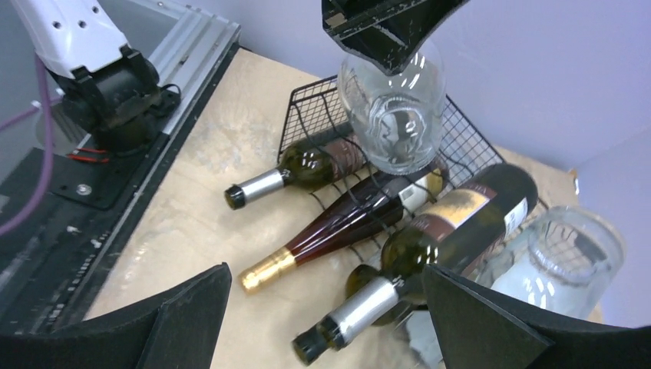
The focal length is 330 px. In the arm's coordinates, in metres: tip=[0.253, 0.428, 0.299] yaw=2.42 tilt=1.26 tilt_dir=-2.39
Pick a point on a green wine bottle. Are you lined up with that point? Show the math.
Green wine bottle: at (319, 159)
Going straight down, the gripper lands at: (258, 335)
Error right in the image ≈ 0.052 m
Error up in the image ≈ 0.204 m
Image right, in the arm's axes = (cos(yaw), sin(yaw)) = (cos(2.42), sin(2.42)) = (-0.751, 0.661)
Image up, in the arm's axes = (-sin(yaw), cos(yaw)) = (-0.661, -0.751)
Move = error right * image right + error up * image up = 0.052 * (-0.751, 0.661) + 0.204 * (-0.661, -0.751) = (-0.174, -0.119) m
Target = tip + move = (0.253, 0.428) + (-0.174, -0.119) = (0.079, 0.309) m
Distance to move = sqrt((-0.174)^2 + (-0.119)^2) = 0.211 m
Lined up (within 0.02 m)? 0.211 >= 0.02, so no
